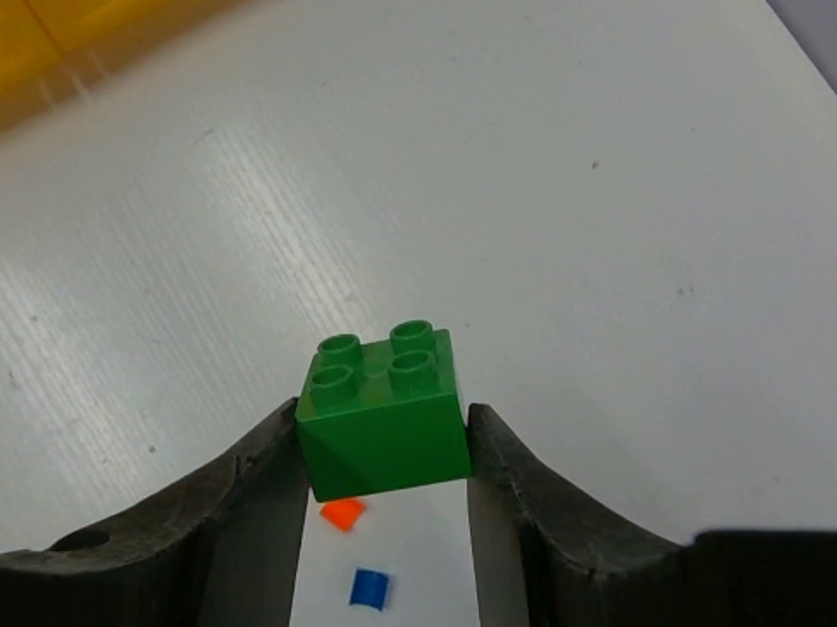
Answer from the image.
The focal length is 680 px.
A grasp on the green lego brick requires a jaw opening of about 0.031 meters.
